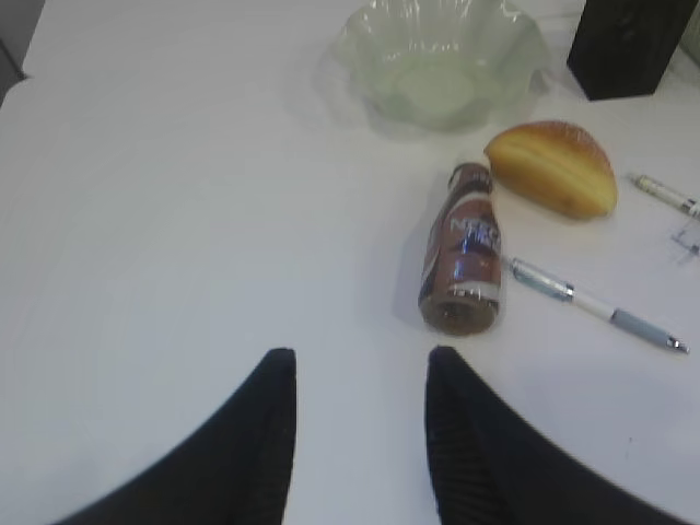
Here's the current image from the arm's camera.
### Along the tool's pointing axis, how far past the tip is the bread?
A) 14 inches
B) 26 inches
A) 14 inches

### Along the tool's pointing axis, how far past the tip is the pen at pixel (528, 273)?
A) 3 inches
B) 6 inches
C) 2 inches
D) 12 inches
D) 12 inches

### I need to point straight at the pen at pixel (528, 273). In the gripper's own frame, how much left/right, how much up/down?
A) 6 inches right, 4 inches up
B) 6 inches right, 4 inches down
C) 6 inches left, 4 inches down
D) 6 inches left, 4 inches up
B) 6 inches right, 4 inches down

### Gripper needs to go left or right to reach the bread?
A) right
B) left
A) right

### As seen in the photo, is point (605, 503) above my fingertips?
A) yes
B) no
B) no

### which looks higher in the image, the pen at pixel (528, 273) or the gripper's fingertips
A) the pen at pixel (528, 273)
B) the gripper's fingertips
A) the pen at pixel (528, 273)

